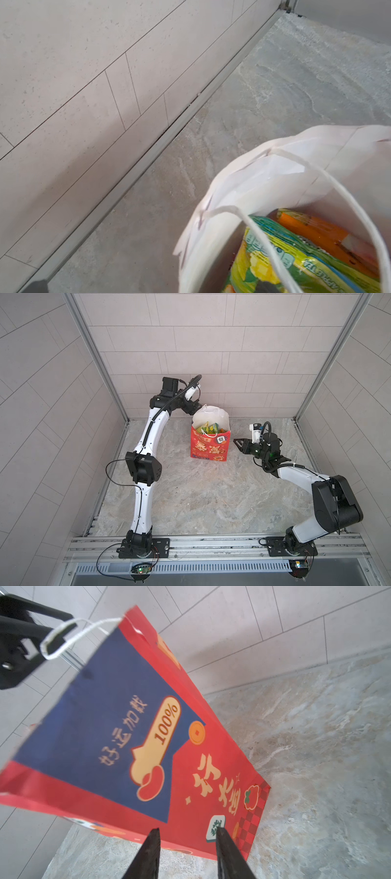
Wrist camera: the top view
between the snacks near <330, 272> and the spot at <227, 5> which is further from camera
The spot at <227, 5>
How much distance separates the camera from the spot at <42, 125>? (Unit: millimeters)
270mm
From the camera, how far is the spot at <22, 131>? (Unit: millimeters)
251mm
Which one is farther, camera-wise: the spot at <17, 101> or the spot at <118, 88>?
The spot at <118, 88>
Which one is closer to the lens, the spot at <36, 79> or the spot at <91, 153>, in this image?
The spot at <36, 79>
Using depth, how far is the spot at <227, 5> from the snacks near <330, 272>? (Unit: millimeters)
427mm
For the log: distance between the spot at <36, 79> and the spot at <42, 125>? (Unit: millimeters)
54mm
